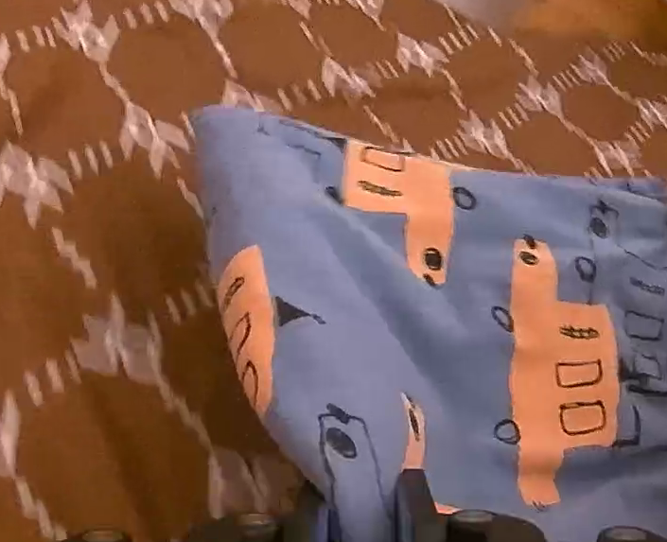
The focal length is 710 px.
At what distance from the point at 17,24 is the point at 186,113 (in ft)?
0.312

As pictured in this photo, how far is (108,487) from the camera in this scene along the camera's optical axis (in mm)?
214

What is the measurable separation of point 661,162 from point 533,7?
6.75 inches

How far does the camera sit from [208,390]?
258 mm

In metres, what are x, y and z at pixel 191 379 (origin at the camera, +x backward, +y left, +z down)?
(-0.256, 0.053, 0.040)

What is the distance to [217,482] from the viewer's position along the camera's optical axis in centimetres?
23.6

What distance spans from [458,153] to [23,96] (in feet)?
0.817

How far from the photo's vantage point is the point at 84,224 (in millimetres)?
269

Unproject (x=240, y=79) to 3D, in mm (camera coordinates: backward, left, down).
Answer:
(-366, 50, -102)

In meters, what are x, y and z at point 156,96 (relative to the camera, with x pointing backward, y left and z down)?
(-0.328, 0.086, -0.085)

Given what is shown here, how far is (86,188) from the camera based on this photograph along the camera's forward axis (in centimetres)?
27.8

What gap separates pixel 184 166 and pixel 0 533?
7.38 inches

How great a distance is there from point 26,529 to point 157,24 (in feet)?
0.844

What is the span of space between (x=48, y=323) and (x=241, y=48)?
20.1cm

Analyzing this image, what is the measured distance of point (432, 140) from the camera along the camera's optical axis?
41.3 centimetres

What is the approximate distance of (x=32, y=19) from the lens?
0.964ft

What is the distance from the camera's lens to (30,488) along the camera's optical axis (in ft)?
0.649

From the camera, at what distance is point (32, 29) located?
29.1cm
